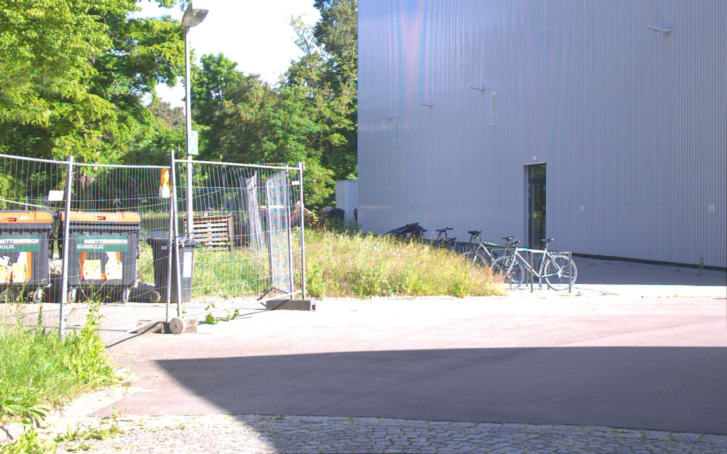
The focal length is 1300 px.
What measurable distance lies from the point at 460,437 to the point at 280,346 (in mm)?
5605

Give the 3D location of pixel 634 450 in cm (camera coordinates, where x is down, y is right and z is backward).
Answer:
(139, 167, -796)

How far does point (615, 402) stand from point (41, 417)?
4268 mm

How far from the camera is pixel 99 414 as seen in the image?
31.6ft

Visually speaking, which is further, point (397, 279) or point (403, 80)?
point (403, 80)

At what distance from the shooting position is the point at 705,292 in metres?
23.5

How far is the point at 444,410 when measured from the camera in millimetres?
9362

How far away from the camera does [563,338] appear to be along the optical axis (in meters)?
14.5

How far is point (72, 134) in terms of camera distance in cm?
5656

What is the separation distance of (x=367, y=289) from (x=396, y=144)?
44.1 metres

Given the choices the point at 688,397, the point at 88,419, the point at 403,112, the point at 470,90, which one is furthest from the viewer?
the point at 403,112

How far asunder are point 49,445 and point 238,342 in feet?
19.3

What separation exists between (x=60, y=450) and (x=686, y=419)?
4297 millimetres

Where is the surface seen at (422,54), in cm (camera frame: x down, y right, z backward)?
(-776, 283, -6036)

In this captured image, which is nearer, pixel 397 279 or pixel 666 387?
pixel 666 387

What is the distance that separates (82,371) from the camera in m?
10.6

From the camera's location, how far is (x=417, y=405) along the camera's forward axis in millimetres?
9472

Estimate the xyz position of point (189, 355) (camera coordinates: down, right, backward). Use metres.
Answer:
(1.35, -1.75, -13.24)

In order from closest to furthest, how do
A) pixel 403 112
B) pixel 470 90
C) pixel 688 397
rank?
1. pixel 688 397
2. pixel 470 90
3. pixel 403 112

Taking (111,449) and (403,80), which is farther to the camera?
(403,80)

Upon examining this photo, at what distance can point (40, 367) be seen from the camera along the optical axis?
1005 cm

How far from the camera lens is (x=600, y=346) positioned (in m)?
13.7

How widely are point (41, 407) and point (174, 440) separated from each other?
140 centimetres
